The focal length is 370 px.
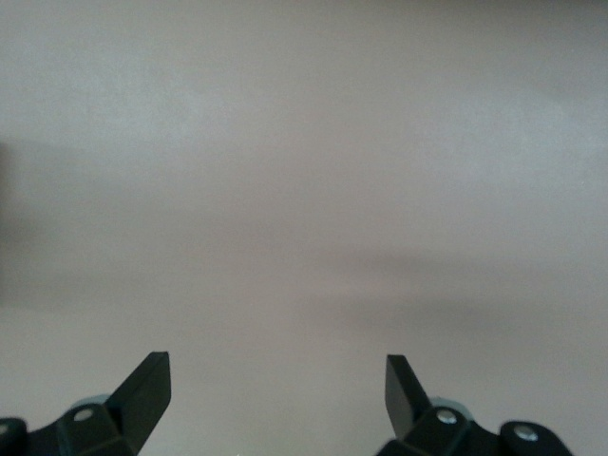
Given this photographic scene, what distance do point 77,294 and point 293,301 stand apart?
1.059 feet

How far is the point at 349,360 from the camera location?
578mm

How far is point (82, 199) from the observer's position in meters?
0.53

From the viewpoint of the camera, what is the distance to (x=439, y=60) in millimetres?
519

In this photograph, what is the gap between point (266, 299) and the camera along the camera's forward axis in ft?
1.83

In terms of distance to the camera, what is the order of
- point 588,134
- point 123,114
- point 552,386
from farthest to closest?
point 552,386, point 588,134, point 123,114

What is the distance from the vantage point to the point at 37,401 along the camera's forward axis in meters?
0.57

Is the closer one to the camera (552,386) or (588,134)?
(588,134)

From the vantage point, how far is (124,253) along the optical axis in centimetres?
53.9

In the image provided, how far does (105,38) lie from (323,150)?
0.33m

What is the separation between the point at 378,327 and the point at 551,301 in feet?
0.92

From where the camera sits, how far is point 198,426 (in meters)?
0.58

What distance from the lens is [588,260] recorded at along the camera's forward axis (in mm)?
572

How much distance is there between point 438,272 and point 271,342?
0.917 feet

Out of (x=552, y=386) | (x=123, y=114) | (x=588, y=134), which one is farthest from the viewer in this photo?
(x=552, y=386)

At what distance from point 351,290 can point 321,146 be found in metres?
0.22

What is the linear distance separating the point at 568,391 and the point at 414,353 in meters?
0.27

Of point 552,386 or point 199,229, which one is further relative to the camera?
point 552,386

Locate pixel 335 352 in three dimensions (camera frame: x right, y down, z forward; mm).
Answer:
(46, 194, 575)

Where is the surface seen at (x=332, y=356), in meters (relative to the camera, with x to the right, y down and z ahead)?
(0.042, 0.200, 0.576)

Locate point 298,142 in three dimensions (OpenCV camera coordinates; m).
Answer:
(-0.011, -0.125, 0.527)

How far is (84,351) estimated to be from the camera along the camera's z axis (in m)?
0.56

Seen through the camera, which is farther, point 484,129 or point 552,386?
point 552,386
